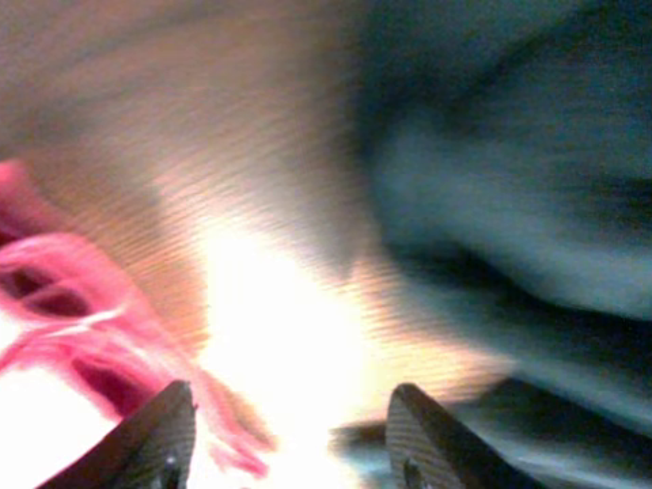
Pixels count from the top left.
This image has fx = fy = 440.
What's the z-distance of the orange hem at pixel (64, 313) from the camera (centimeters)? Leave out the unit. 14.1
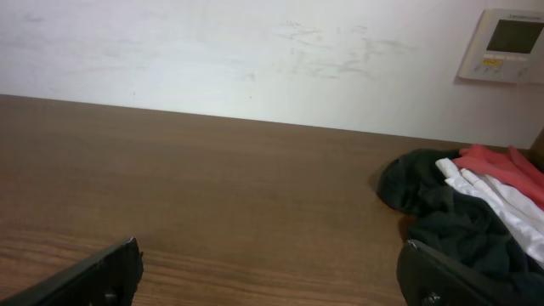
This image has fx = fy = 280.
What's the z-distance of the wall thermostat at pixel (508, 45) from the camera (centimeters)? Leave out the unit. 51.8
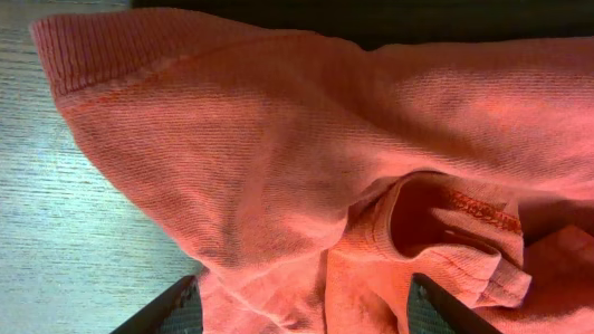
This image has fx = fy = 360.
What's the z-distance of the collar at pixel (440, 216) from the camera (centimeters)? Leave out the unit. 13.0
